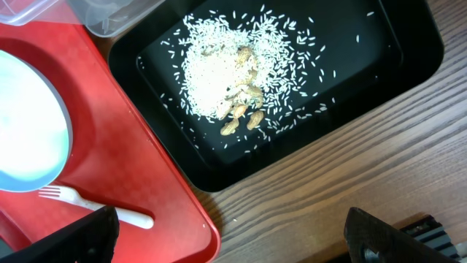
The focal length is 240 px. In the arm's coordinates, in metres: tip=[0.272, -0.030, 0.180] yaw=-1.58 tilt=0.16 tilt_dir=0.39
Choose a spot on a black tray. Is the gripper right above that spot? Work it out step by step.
Black tray: pixel (383, 65)
Going straight down, the gripper lands at: (242, 116)
Gap right in the picture ≈ 0.147 m
Gap up in the picture ≈ 0.058 m
Picture right, in the arm's axes = (cos(yaw), sin(yaw)) = (cos(-1.58), sin(-1.58)) = (-0.009, -1.000)
Picture up, in the arm's axes = (-sin(yaw), cos(yaw)) = (1.000, -0.009)
Move = gap right × picture right + gap up × picture up = 0.147 × (-0.009, -1.000) + 0.058 × (1.000, -0.009) = (0.057, -0.148) m
Target = tip + move = (0.272, -0.030) + (0.057, -0.148) = (0.329, -0.178) m
Length of the move = √(0.057² + (-0.148)²) = 0.159 m
Lined up (within 0.02 m)? 0.159 ≥ 0.02, so no
